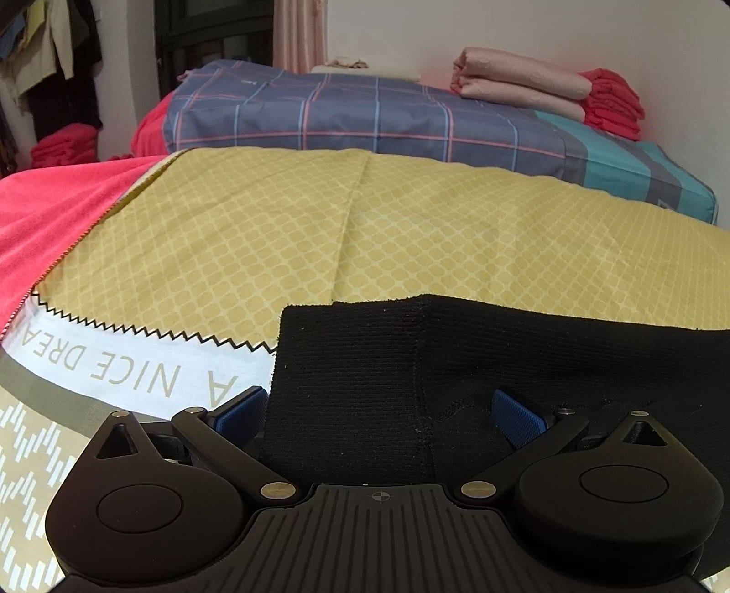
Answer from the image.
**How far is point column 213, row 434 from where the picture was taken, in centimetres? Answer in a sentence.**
Its depth is about 8.1 cm.

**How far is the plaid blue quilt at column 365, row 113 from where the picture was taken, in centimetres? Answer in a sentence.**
Its depth is about 68.2 cm.

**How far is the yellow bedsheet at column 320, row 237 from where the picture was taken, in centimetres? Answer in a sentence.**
Its depth is about 22.4 cm.

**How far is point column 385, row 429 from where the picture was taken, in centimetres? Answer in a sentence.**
Its depth is about 12.8 cm.

